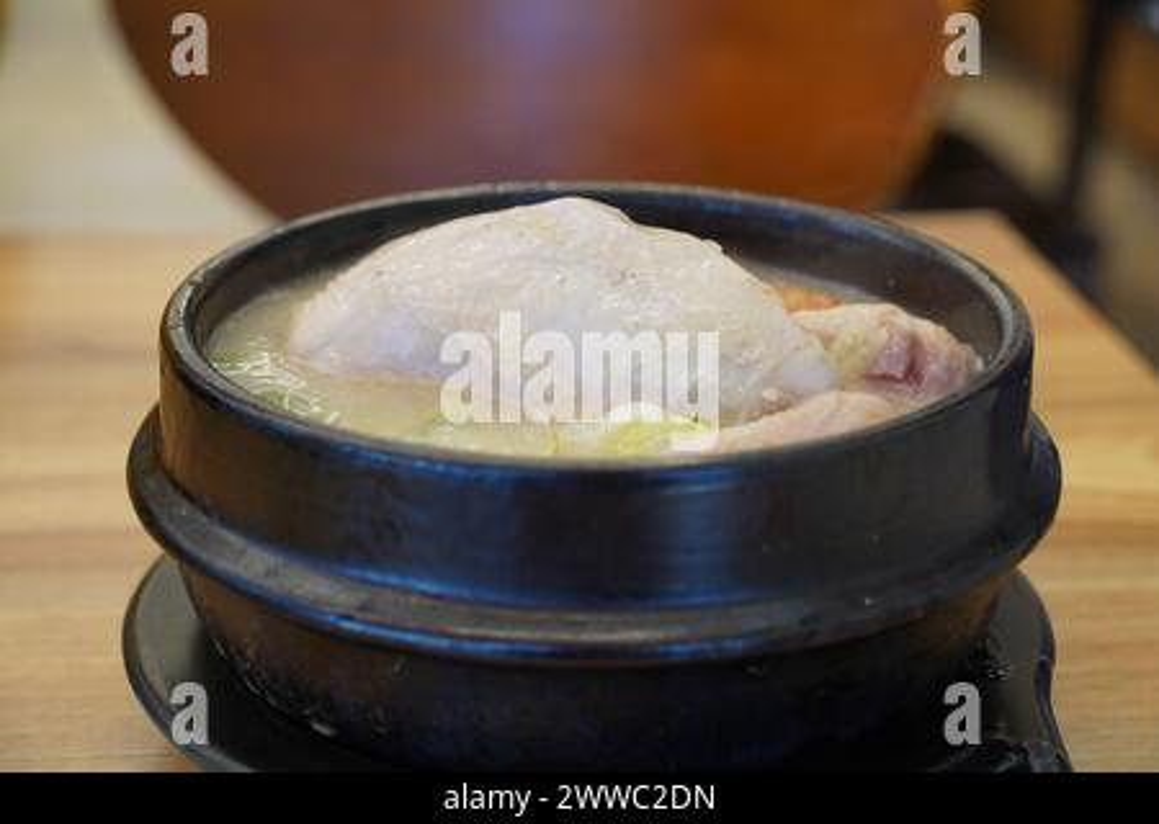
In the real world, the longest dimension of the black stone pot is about 16.6 centimeters.
